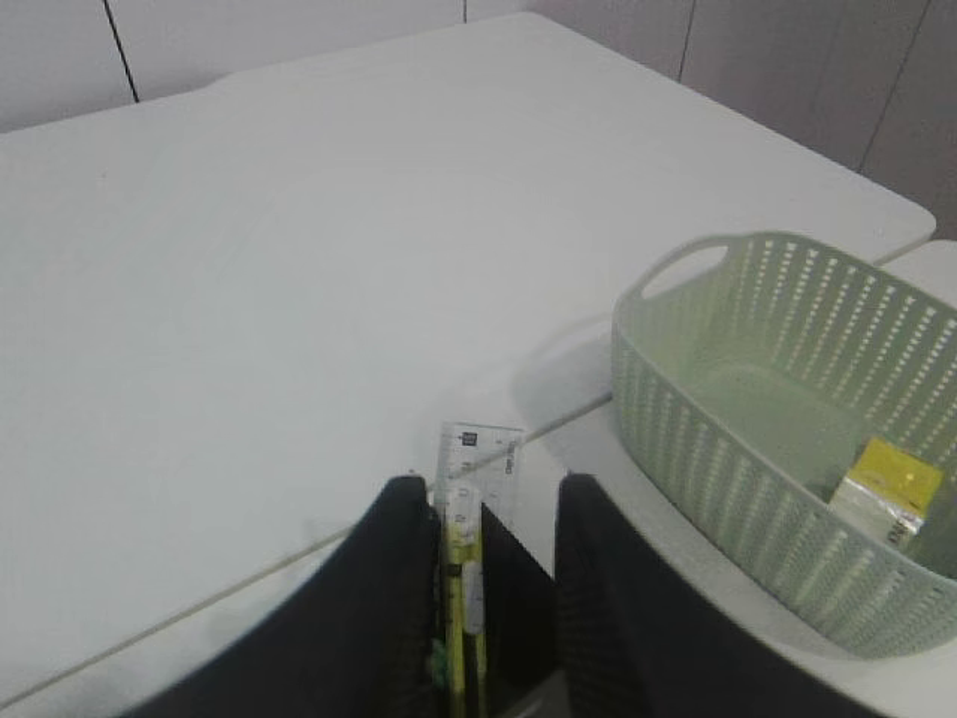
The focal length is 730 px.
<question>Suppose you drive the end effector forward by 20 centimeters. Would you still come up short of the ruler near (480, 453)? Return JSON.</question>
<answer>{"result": false}</answer>
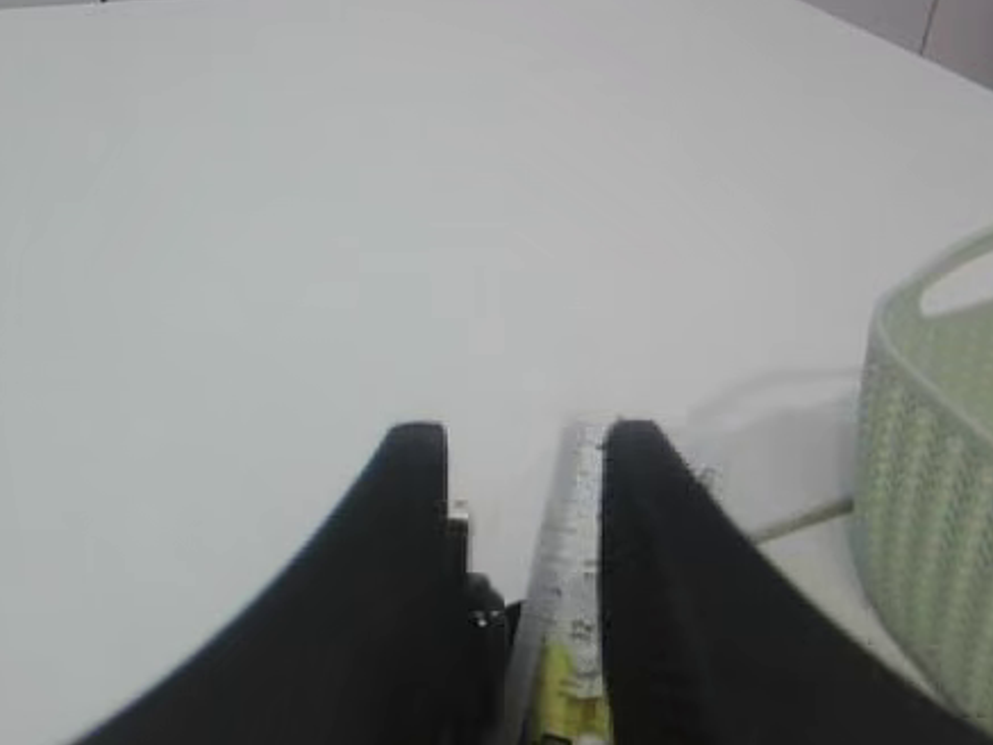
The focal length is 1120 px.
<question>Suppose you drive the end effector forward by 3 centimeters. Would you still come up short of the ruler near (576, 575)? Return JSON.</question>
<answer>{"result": true}</answer>
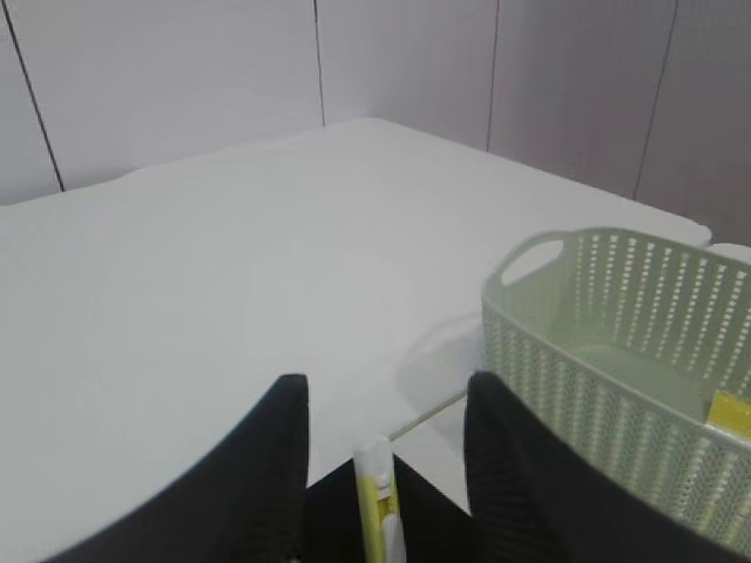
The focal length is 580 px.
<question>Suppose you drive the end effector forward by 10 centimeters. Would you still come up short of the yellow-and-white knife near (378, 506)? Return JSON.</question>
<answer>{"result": false}</answer>
